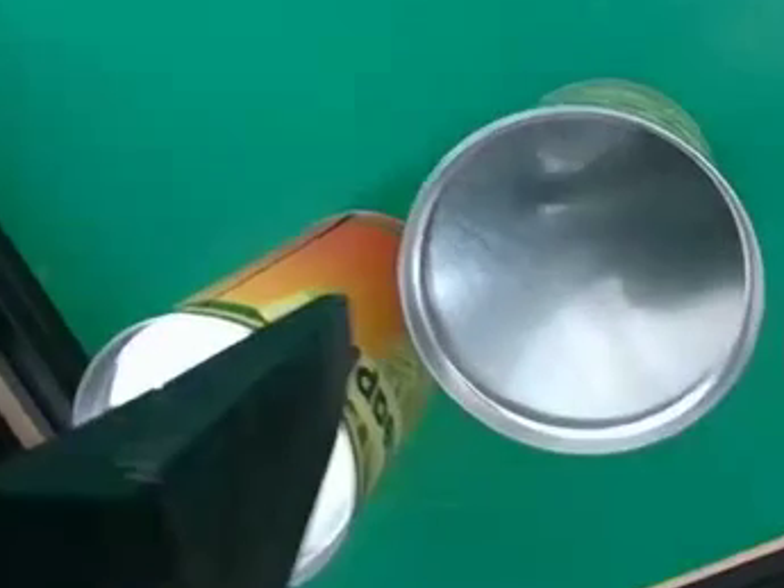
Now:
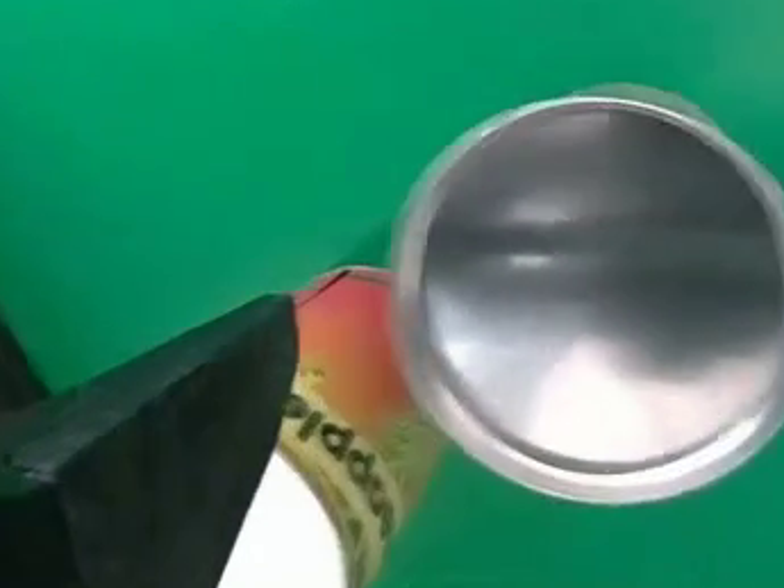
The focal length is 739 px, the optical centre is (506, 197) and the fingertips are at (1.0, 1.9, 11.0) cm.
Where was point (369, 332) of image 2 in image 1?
[372, 272]
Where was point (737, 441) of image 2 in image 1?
[694, 401]
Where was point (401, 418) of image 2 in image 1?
[400, 345]
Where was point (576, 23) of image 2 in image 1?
[572, 7]
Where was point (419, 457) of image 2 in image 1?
[417, 382]
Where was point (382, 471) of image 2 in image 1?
[385, 386]
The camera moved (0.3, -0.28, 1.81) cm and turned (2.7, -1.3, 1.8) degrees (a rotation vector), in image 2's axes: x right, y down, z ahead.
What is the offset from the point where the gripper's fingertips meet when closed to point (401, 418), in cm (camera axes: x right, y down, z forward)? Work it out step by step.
Same point in image 1: (400, 345)
Lens distortion: small
Without the rotation = (400, 345) rotated by (-2.7, 1.3, -1.8) degrees = (421, 384)
Parallax in y = 384 - 418 = -34 px
Pixels from centre = 384 - 197 = 187 px
Depth = (focal length · move down - pixels from centre · move ahead) / parallax = (739 · (-0.28) - 187 · 1.81) / (-34) = (-206.92 - 338.47) / (-34) = -545.39 / (-34) = 16.0 cm
Right of the camera = (x - centre x) · depth / focal length = (401 - 506) · 16.0 / 739 = -2.3 cm
Down from the camera = (y - centre y) · depth / focal length = (418 - 197) · 16.0 / 739 = 4.8 cm
Offset = (right, down, depth) - fingertips = (-2.3, 4.8, 16.0) - (1.0, 1.9, 11.0) = (-3.3, 2.9, 5.0) cm
Between the fingers? no
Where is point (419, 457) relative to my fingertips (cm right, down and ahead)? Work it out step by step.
Same point in image 1: (417, 382)
Lens distortion: small
Without the rotation = (417, 382) rotated by (-2.7, 1.3, -1.8) degrees = (439, 421)
Parallax in y = 421 - 457 = -36 px
Pixels from centre = 421 - 197 = 224 px
Depth = (focal length · move down - pixels from centre · move ahead) / parallax = (739 · (-0.28) - 224 · 1.81) / (-36) = (-206.92 - 405.44) / (-36) = -612.36 / (-36) = 17.0 cm
Right of the camera = (x - centre x) · depth / focal length = (419 - 506) · 17.0 / 739 = -2.0 cm
Down from the camera = (y - centre y) · depth / focal length = (457 - 197) · 17.0 / 739 = 6.0 cm
Offset = (right, down, depth) - fingertips = (-2.0, 6.0, 17.0) - (1.0, 1.9, 11.0) = (-3.0, 4.1, 6.0) cm
Between the fingers? no
